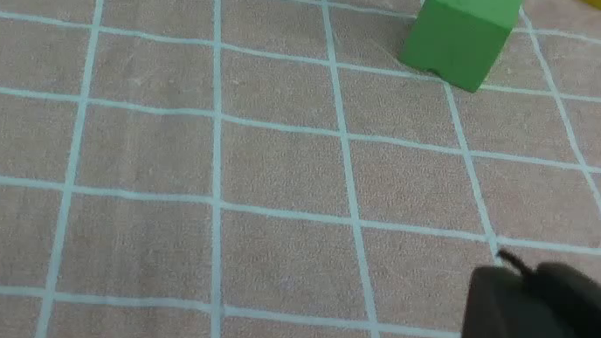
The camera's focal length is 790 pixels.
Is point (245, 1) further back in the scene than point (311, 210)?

yes

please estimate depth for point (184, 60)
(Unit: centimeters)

29.9

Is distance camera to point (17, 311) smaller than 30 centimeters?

yes

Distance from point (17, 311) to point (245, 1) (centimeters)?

17.1

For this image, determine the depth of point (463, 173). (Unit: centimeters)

30.0

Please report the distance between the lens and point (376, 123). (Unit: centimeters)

30.5

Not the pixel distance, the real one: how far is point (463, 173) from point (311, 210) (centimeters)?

6.6

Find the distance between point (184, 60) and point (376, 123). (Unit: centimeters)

7.7

